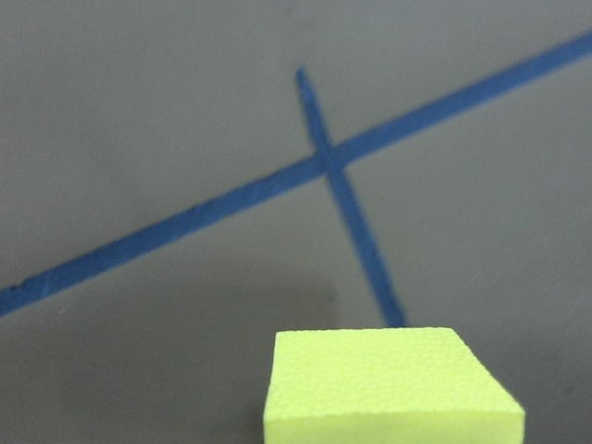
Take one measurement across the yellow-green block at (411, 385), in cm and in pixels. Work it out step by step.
Physical span ≈ 6.7 cm
Edge pixels: (270, 385), (500, 385)
Span in pixels = 500 − 270 = 230 px
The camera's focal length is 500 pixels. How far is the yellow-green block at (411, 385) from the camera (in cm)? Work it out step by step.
Distance = focal length × physical span / span in pixels = 500 × 6.7 / 230 = 14.6 cm
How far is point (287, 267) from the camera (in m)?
0.215
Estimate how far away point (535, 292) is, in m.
0.229
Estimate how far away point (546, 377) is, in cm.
22.8
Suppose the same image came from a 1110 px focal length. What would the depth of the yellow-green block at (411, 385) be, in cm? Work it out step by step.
Distance = focal length × physical span / span in pixels = 1110 × 6.7 / 230 = 32.3 cm
